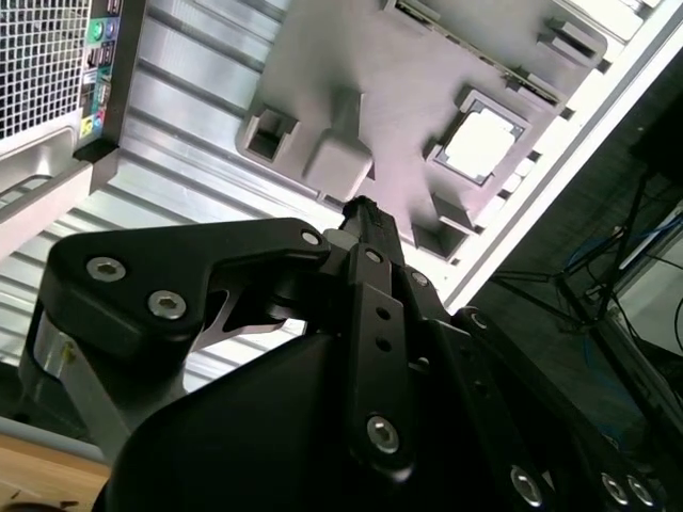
point <45, 31> vs point <502, 490> closest: point <502, 490>
point <169, 182> depth (from camera): 0.381 m
point <453, 223> camera range: 0.341 m
point <222, 106> distance from viewpoint: 0.344 m
est. distance point <451, 355> to point <45, 31>: 0.273 m
sensor-to-point <451, 355> distance: 0.092 m
measured distance point <169, 182> to point <453, 223>: 0.252 m
